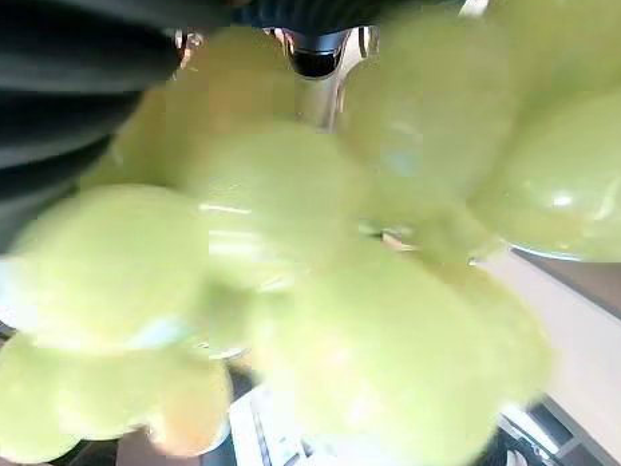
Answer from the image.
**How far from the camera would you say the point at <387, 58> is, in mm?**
72

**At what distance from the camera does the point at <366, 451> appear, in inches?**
2.4

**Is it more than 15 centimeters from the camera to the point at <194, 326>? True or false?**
False

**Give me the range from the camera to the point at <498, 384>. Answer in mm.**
67

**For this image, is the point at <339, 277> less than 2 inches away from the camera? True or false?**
False

